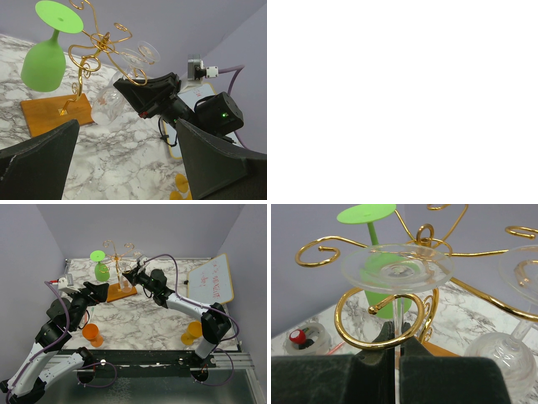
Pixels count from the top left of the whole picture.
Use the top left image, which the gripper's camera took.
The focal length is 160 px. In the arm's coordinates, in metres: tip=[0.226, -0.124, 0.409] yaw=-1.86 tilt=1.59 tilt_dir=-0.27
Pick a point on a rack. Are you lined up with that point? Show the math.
Rack: pixel (100, 41)
Going straight down, the gripper lands at: (43, 198)
Error right in the picture ≈ -0.029 m (measured parallel to the ground, though from here the point appears right of the landing spot)
Error up in the picture ≈ 0.235 m
Picture right, in the arm's axes = (cos(yaw), sin(yaw)) = (cos(-1.86), sin(-1.86)) = (-0.285, -0.958)
Picture up, in the arm's axes = (-sin(yaw), cos(yaw)) = (0.958, -0.285)
Move = error right · picture right + error up · picture up = -0.029 · (-0.285, -0.958) + 0.235 · (0.958, -0.285) = (0.233, -0.039) m
Goal = tip + move = (0.226, -0.124) + (0.233, -0.039) = (0.459, -0.163) m
Distance to move = √(0.233² + (-0.039)²) = 0.236 m
Lined up (within 0.02 m)? 0.236 ≥ 0.02, so no
